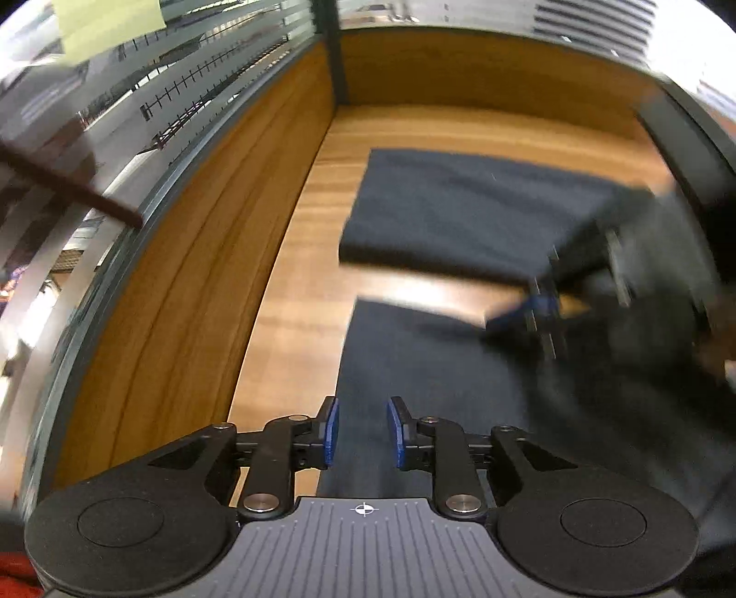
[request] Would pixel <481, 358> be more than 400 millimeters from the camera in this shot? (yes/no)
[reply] No.
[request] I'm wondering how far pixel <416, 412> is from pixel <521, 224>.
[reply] 18.7 centimeters.
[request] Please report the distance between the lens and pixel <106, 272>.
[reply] 11.9 centimeters.
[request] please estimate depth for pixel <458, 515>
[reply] 5.5 centimeters.
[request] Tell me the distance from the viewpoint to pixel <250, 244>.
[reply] 24.6 centimeters.
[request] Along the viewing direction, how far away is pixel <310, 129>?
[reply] 34.5 centimeters.
